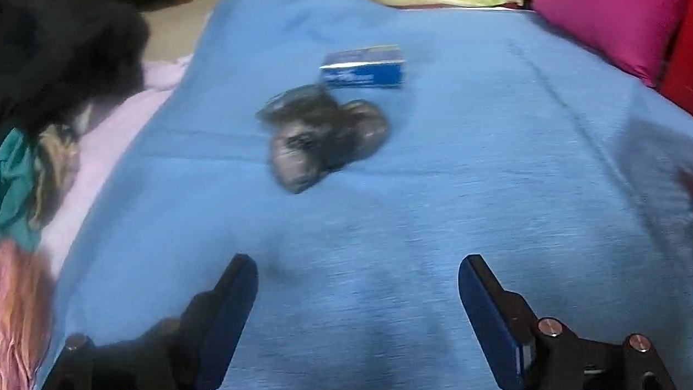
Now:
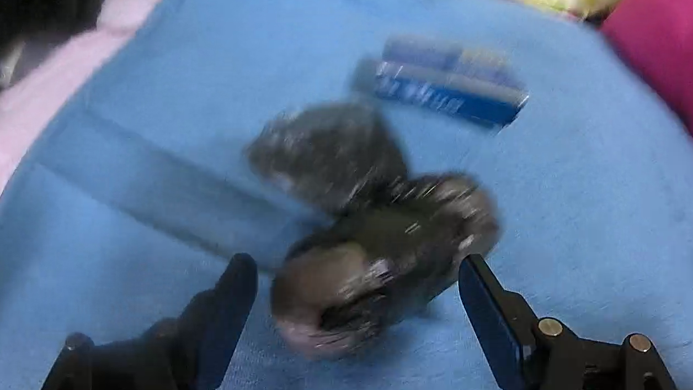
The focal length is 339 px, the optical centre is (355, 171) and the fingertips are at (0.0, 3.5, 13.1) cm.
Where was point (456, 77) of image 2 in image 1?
[367, 61]
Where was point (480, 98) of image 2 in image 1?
[380, 69]
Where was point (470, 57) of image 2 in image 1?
[378, 47]
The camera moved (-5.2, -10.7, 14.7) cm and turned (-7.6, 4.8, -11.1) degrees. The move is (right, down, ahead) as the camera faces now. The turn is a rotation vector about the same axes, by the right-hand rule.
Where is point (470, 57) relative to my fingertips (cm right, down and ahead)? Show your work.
Match in image 1: (378, 47)
Lens distortion: too large to triangulate
Depth by eye ~ 20.7 cm
Right of the camera ~ 7.7 cm
Down from the camera ~ -7.6 cm
From the fingertips = (right, down, depth) - fingertips = (7.7, -7.6, 20.7) - (0.0, 3.5, 13.1) = (7.7, -11.1, 7.6) cm
If I closed now, would that point be between the fingertips? no
